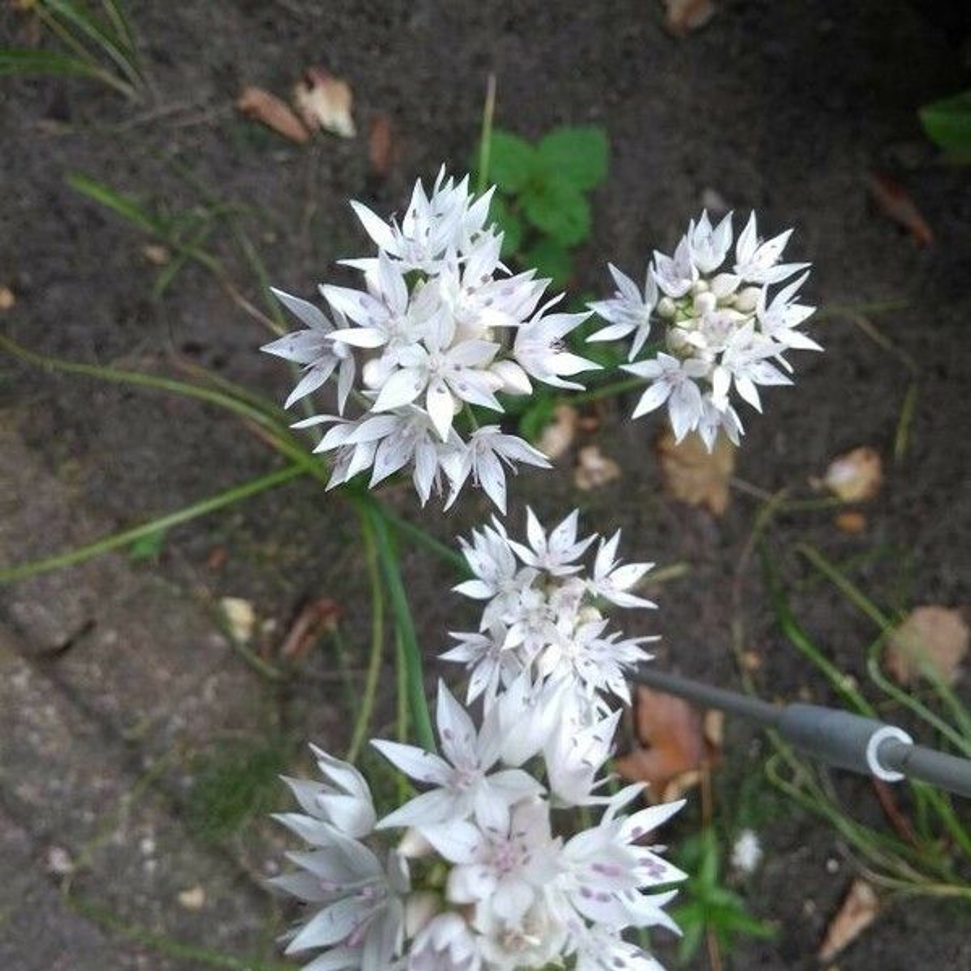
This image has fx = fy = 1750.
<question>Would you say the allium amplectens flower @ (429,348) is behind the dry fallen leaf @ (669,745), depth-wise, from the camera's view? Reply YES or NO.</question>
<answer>NO</answer>
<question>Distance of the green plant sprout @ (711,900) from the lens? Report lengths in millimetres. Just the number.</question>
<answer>402</answer>
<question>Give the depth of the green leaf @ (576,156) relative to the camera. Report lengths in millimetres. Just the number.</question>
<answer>397</answer>
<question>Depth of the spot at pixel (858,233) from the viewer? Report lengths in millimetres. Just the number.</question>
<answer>431</answer>
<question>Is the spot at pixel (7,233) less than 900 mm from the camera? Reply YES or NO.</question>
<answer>YES</answer>
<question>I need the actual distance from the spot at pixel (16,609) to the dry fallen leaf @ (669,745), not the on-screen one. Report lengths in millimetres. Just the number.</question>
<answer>153</answer>
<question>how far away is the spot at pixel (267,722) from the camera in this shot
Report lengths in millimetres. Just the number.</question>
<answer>396</answer>
